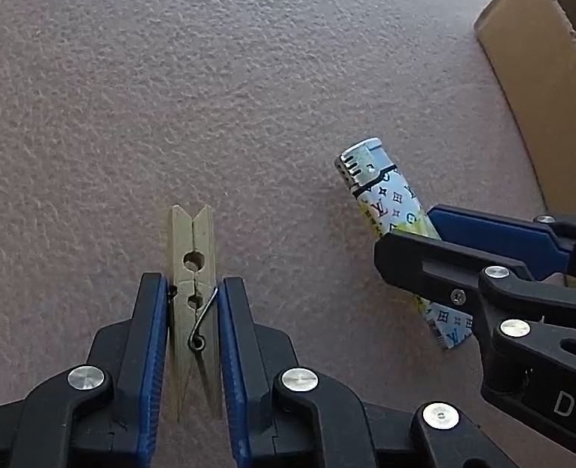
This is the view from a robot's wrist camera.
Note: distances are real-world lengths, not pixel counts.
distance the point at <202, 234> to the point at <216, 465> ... 7.3 cm.
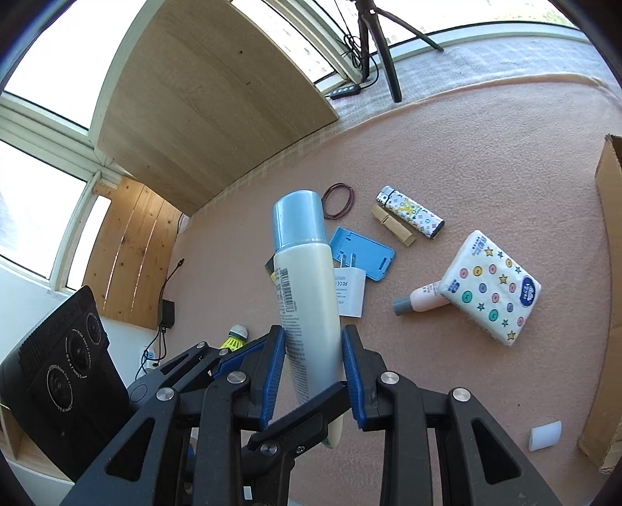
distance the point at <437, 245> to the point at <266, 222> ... 27.2 cm.
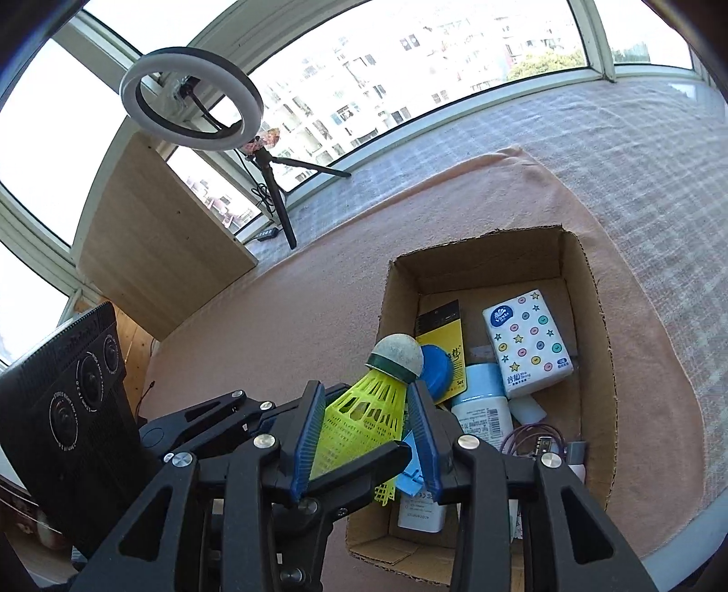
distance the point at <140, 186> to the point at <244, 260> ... 30.1 cm.
